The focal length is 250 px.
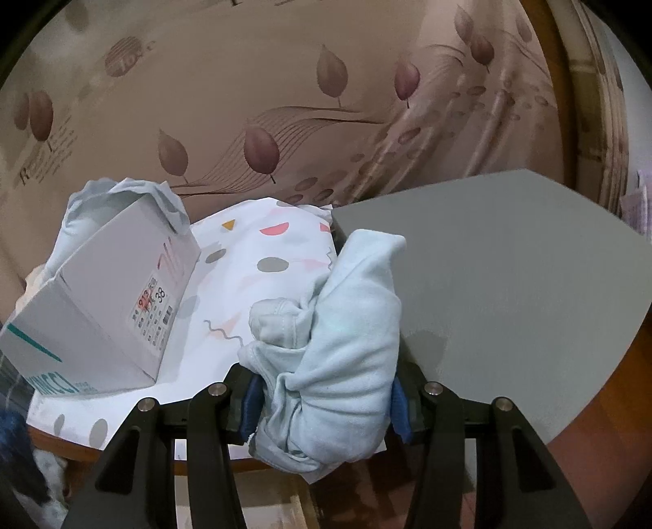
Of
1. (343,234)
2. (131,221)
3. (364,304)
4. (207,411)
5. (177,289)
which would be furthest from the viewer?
(343,234)

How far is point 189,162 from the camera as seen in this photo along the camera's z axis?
0.35 metres

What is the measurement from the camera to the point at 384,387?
0.08 meters

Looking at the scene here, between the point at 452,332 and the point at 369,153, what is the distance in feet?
1.18

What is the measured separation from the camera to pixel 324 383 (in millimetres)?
84

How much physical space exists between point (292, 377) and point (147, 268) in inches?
7.30

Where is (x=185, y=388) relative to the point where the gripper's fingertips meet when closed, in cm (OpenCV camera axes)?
(-9.8, 4.1, 1.4)

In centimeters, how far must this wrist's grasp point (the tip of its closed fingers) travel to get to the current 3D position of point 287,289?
9.3

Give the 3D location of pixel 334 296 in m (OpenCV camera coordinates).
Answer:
(0.004, 0.007, 0.094)

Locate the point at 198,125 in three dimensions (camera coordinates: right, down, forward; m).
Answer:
(-0.202, -0.242, 0.311)

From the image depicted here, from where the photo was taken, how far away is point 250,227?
13.07 inches

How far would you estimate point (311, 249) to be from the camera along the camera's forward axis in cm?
27.6

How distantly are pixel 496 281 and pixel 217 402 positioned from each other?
23.1cm

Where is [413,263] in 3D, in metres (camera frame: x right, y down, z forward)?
(0.089, -0.013, 0.244)

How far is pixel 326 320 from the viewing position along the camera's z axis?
0.09 meters

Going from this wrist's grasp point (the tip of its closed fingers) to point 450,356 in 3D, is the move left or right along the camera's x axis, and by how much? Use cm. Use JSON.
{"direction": "right", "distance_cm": 8.7}

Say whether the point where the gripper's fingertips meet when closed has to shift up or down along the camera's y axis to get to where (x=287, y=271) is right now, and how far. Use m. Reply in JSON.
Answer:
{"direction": "up", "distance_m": 0.041}

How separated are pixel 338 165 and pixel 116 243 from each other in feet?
1.22

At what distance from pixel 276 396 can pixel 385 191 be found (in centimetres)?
40.4

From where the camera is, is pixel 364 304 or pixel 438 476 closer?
pixel 438 476

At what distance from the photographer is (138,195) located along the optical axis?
199 millimetres

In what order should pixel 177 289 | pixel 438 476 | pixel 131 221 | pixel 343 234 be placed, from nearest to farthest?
pixel 438 476 → pixel 131 221 → pixel 177 289 → pixel 343 234

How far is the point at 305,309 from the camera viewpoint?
9.9 cm

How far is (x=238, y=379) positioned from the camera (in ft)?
0.28

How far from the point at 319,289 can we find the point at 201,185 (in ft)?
1.28

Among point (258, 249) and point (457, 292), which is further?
point (258, 249)
